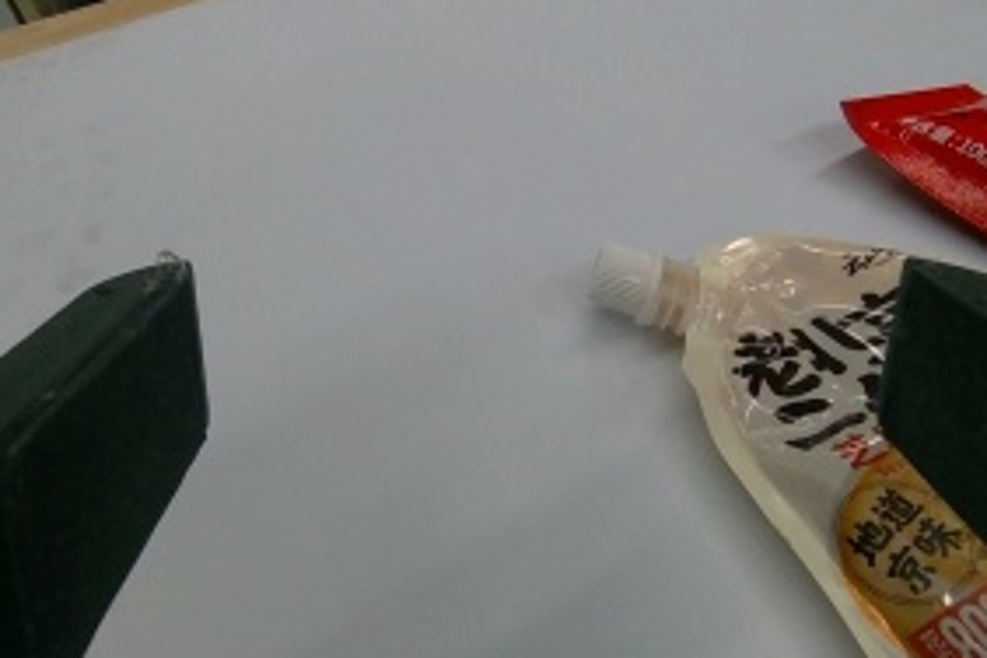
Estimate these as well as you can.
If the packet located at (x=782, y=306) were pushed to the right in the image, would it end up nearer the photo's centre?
no
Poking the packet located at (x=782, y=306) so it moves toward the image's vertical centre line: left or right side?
right
